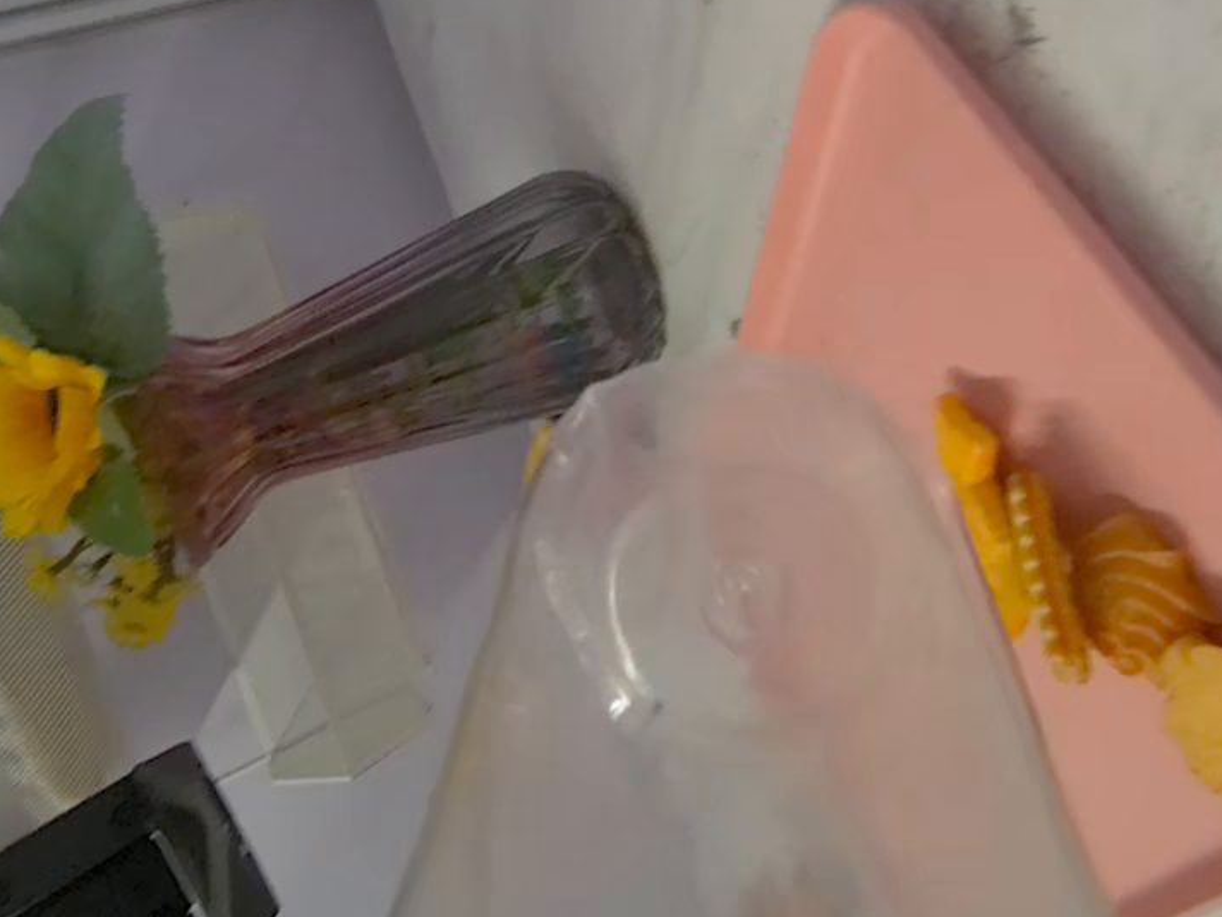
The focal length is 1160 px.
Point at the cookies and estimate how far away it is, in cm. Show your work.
Position in the image: (1137, 607)
Opposite edges: (1081, 615), (1195, 563)
Apparent size = √((1195 − 1081)² + (615 − 563)²) = 125 px
True size ≈ 2.9 cm
Distance from the camera = focal length × true size / apparent size = 1160 × 2.9 / 125 = 26.9 cm
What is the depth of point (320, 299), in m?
0.49
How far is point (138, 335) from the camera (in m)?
0.41
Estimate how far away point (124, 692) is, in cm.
74.6
